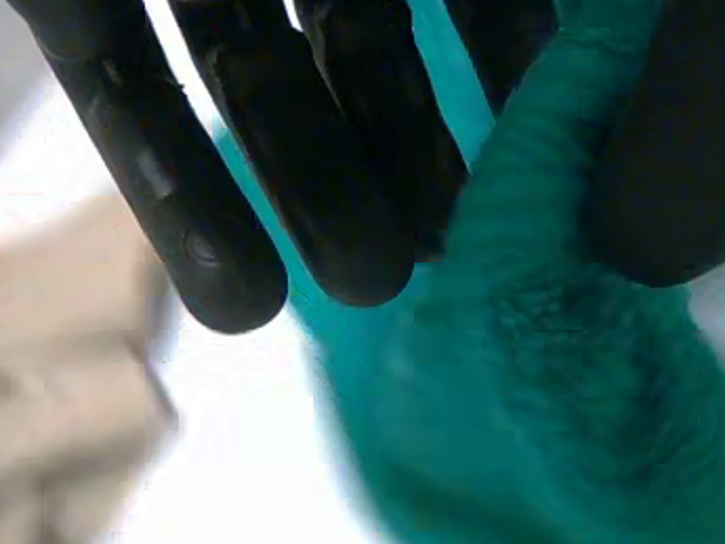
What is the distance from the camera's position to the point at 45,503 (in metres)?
0.30

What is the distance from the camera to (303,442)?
0.27 metres

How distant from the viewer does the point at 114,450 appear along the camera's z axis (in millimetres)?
300

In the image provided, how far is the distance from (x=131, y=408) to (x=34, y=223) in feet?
0.99

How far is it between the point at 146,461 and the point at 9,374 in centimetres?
6.8

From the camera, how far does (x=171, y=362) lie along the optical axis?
33.7 cm

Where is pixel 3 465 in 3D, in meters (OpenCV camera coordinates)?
(-0.128, 0.070, 0.306)

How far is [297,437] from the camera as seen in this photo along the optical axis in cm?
27.6

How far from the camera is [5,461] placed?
1.008 ft

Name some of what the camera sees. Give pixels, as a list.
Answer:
- towel (593, 484)

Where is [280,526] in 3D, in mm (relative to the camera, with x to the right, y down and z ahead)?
(-25, 80, 259)

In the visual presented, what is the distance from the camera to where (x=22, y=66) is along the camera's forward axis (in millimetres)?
685

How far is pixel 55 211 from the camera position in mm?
555
